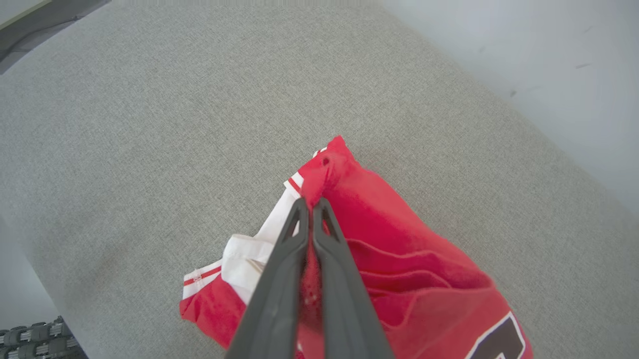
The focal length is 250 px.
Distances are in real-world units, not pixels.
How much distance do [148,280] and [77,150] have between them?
14.5 cm

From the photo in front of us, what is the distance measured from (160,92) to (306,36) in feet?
0.524

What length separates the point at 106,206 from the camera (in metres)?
0.206

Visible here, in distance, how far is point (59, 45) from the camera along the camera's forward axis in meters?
0.267

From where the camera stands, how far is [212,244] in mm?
194

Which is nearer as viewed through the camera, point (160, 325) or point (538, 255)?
point (160, 325)

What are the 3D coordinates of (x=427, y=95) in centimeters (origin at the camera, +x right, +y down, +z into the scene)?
(11.3, -8.6, 25.5)

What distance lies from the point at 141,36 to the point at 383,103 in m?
0.273

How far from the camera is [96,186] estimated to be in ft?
0.692

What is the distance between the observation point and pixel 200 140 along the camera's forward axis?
219mm

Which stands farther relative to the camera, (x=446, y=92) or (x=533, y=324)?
(x=446, y=92)

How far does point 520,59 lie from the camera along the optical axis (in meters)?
0.359

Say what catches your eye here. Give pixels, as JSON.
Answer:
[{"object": "garment", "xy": [400, 260]}]

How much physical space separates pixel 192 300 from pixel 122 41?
282mm

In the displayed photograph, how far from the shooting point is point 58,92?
0.241m

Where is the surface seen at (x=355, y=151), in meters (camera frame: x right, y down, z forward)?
(0.033, -0.023, 0.222)

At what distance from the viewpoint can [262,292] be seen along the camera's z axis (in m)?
0.060

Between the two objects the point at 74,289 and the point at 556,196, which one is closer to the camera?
the point at 74,289
